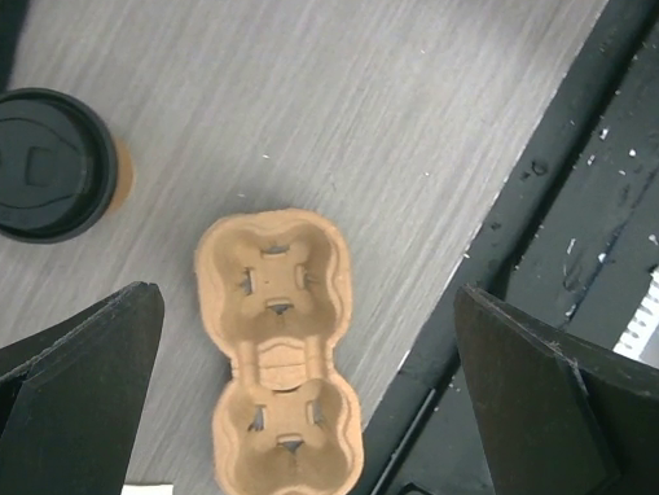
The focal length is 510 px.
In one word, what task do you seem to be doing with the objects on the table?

Placing

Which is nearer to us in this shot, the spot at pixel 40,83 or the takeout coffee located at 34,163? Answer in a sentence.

Of the takeout coffee located at 34,163 and the spot at pixel 40,83, the one nearer the lens is the takeout coffee located at 34,163.

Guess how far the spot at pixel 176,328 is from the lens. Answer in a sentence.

From where the picture was taken, the spot at pixel 176,328 is about 390 mm away.

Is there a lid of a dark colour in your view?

Yes, a black one.

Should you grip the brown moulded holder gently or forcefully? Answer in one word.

Gently

